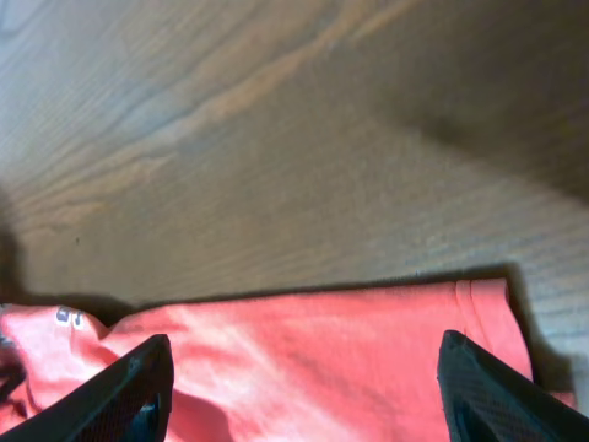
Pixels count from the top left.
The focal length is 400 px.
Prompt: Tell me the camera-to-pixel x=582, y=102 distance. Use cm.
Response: About 13.7 cm from the camera.

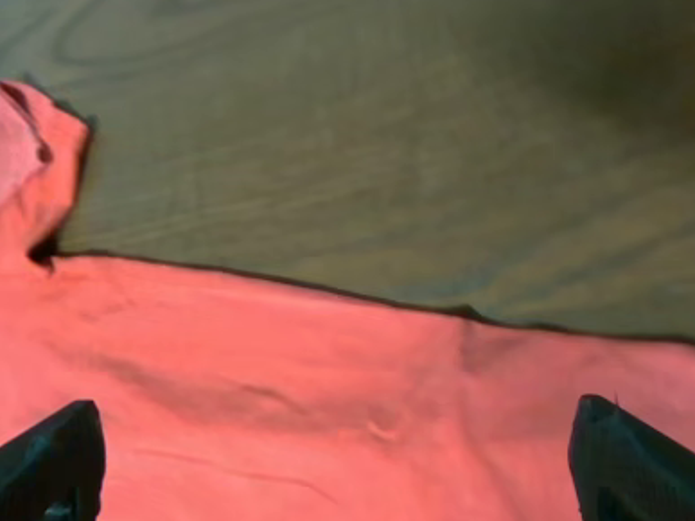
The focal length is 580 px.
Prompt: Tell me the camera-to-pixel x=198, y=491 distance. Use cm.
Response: About 34.0 cm from the camera.

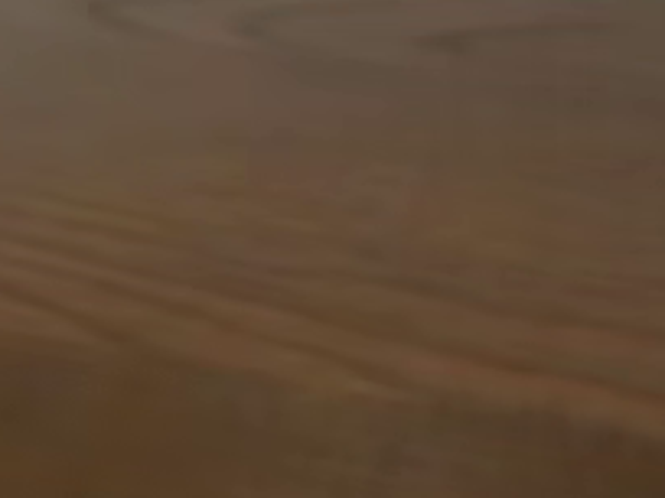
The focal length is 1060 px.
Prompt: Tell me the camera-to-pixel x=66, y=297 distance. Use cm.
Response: About 38.4 cm from the camera.

